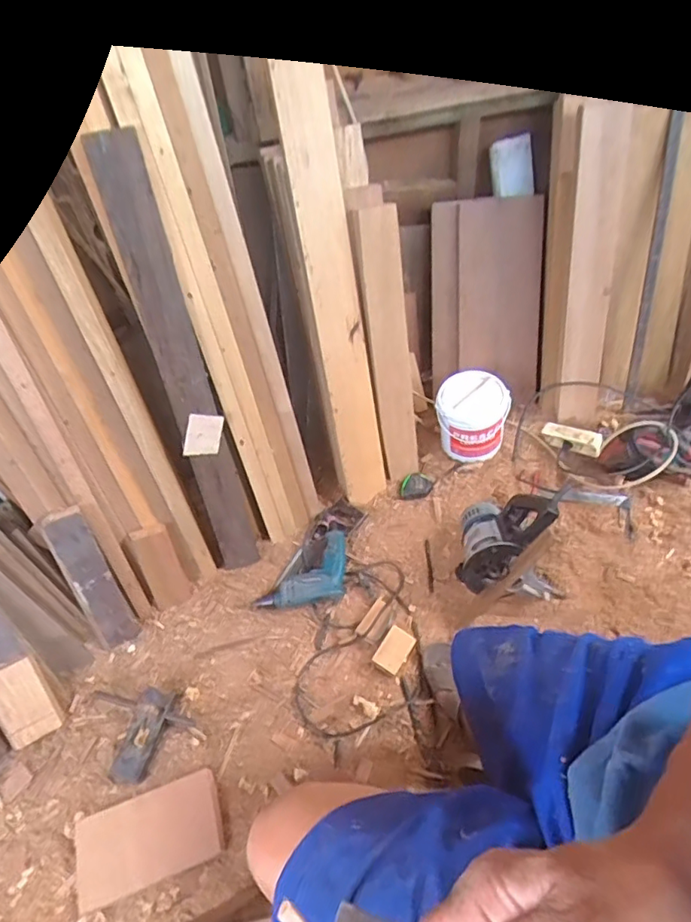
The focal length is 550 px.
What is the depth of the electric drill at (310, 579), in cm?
131.4
